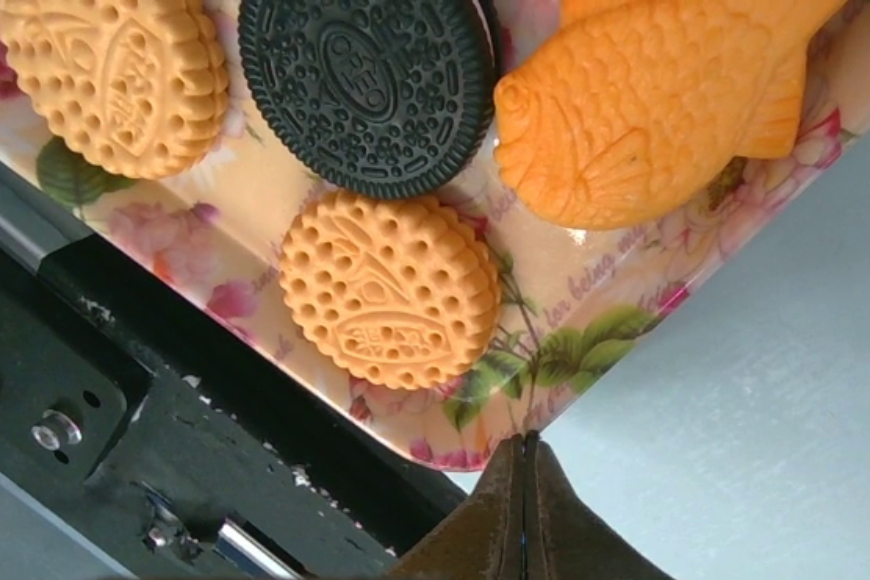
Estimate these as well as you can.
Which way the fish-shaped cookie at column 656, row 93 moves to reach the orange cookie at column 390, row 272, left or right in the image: left.
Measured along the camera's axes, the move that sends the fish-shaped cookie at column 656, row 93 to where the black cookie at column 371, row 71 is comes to 0.049 m to the left, 0.009 m up and 0.012 m forward.
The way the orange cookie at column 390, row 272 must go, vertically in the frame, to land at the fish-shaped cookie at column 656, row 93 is up.
